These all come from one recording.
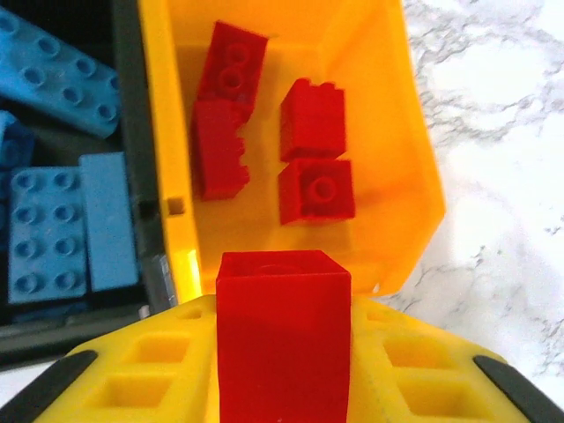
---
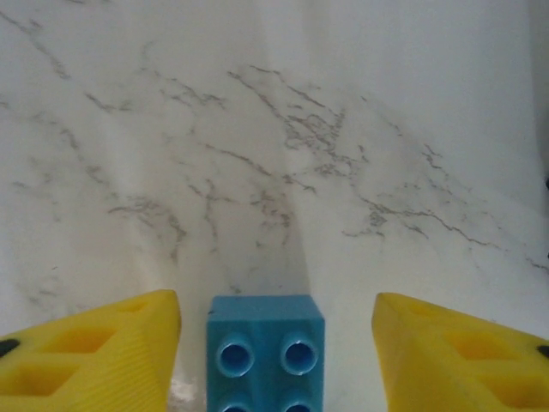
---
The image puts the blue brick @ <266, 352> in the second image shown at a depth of eight centimetres.
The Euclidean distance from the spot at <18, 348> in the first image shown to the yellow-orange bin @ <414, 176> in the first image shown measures nineteen centimetres.
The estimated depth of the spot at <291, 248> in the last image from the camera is eleven centimetres.
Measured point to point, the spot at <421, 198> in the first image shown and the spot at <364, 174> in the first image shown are five centimetres apart.
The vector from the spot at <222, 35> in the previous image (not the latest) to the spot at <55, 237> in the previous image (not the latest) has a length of fourteen centimetres.
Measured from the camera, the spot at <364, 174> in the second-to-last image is twenty centimetres away.
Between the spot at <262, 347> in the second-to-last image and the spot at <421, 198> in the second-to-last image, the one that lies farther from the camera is the spot at <421, 198> in the second-to-last image.
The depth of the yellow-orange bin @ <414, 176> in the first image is sixteen centimetres.
